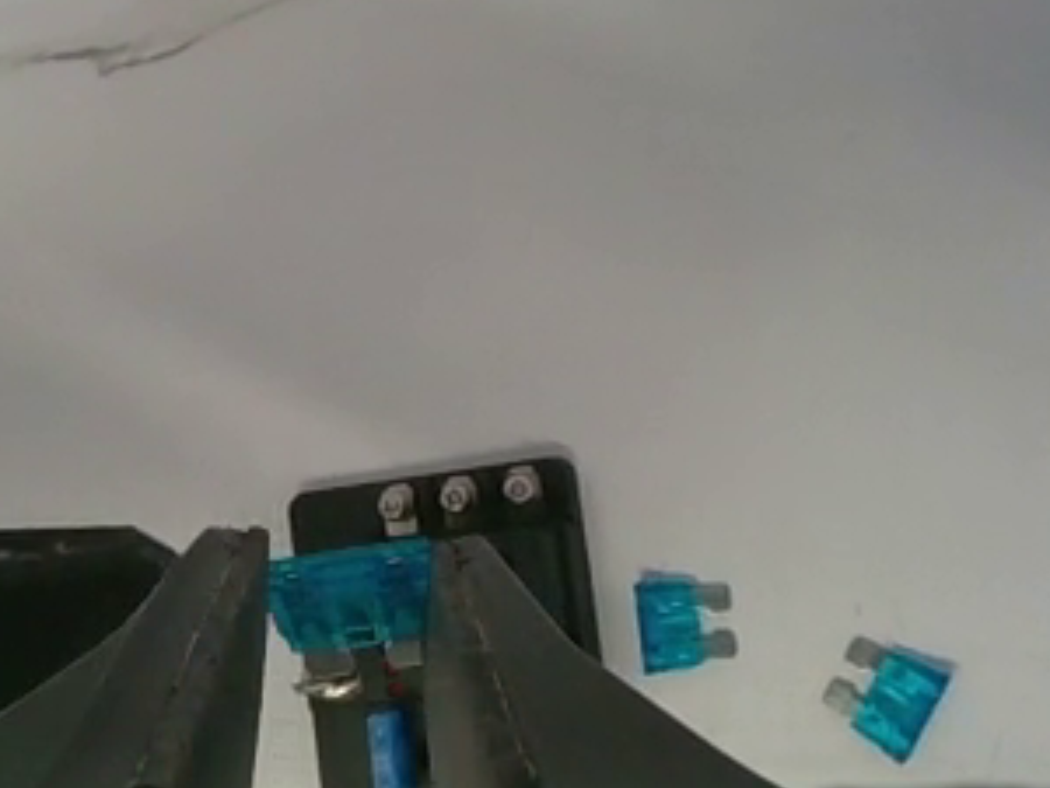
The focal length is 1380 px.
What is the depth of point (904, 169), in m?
0.258
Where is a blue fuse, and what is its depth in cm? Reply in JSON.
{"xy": [894, 705], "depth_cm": 25.8}
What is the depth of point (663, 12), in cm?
28.0
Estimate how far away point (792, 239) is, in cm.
26.8
